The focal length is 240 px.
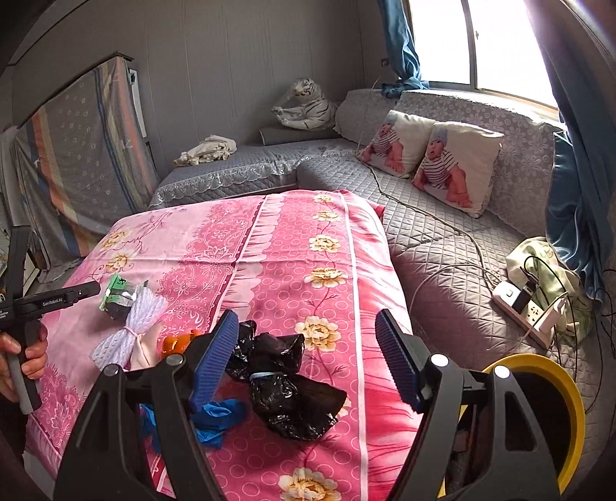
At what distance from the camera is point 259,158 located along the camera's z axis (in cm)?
144.7

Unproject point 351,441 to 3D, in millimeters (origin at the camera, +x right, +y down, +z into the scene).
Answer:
(37, 162, 150)

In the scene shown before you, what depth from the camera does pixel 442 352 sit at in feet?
1.447

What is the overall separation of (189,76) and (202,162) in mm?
985

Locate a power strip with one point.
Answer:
(529, 312)

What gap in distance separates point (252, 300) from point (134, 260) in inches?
12.18

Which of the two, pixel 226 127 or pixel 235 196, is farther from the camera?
pixel 226 127

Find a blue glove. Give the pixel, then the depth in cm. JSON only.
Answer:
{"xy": [216, 418], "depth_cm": 15.1}

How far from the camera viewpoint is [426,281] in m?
0.505

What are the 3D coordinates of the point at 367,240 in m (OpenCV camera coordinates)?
(0.108, -0.018, 0.422)

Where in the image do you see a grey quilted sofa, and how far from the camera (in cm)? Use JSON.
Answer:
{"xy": [443, 247], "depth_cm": 57.4}

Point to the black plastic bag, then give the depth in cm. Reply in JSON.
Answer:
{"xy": [287, 380], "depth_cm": 18.3}

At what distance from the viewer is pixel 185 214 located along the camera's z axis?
1.737ft

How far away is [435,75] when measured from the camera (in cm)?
125.9

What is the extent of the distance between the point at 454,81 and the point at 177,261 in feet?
6.416

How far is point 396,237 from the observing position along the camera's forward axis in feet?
2.071

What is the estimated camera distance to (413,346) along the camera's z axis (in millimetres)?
82

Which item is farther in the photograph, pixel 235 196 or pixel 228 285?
pixel 235 196

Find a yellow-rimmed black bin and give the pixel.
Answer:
(554, 416)

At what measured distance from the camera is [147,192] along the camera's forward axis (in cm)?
160.0

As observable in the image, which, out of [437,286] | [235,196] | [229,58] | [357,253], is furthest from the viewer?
[229,58]

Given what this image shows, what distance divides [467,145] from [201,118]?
214.9 cm
